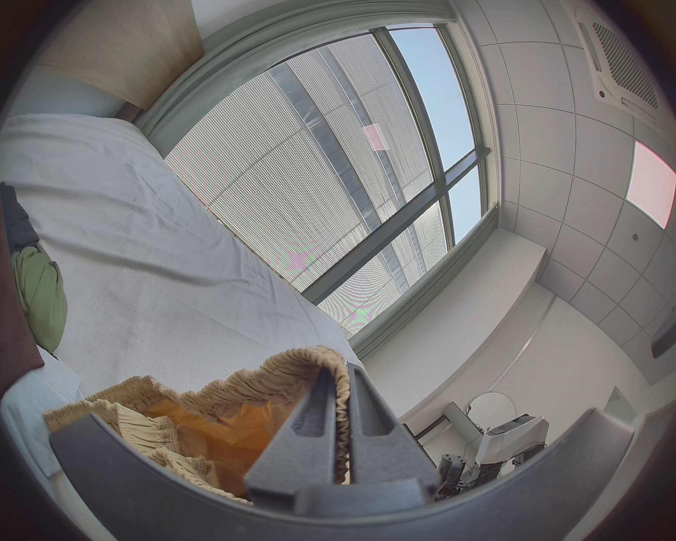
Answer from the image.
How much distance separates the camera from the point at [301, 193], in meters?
1.111 meters.
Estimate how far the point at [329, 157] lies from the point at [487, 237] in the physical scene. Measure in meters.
I'd say 2.392 meters.
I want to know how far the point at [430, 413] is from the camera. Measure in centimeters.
Roughly 181.0 centimeters.
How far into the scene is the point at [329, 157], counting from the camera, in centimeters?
It's roughly 107.1 centimeters from the lens.
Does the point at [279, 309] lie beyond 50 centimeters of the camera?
yes
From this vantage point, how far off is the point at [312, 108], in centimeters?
87.0 centimeters from the camera.
